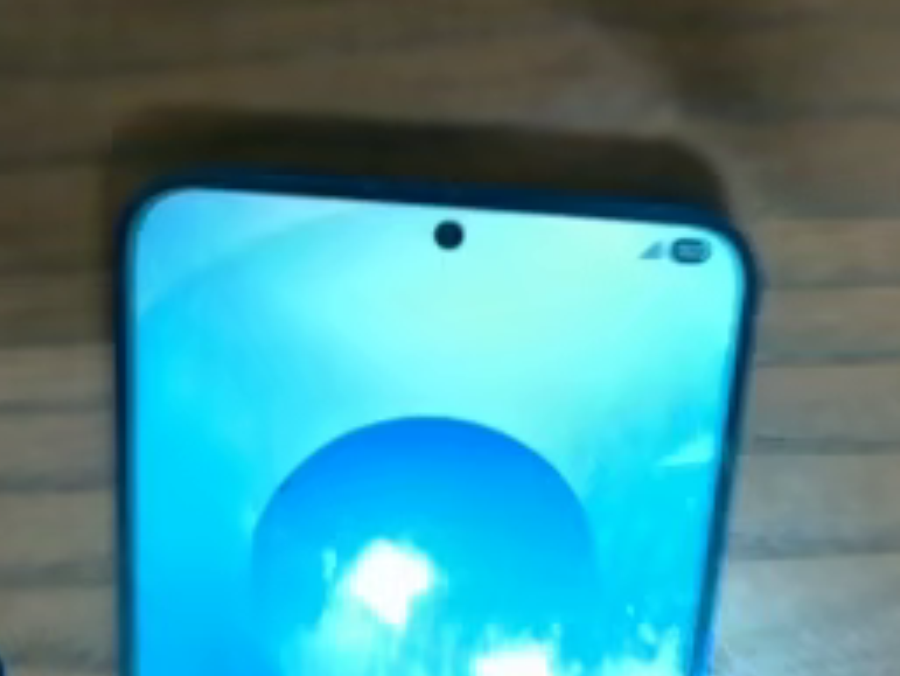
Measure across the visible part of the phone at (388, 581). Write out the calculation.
Physical size ≈ 7.4 cm
Edges: (127, 581), (716, 581)
Size in the image = 716 - 127 = 589 px
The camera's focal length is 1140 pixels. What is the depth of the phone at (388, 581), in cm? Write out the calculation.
Distance = focal length · physical size / size in the image = 1140 · 7.4 / 589 = 14.3 cm
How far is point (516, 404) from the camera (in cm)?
13.9
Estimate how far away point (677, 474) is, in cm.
14.4
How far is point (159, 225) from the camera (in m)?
0.129
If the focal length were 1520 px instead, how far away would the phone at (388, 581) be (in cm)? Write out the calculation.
Distance = focal length · physical size / size in the image = 1520 · 7.4 / 589 = 19.1 cm
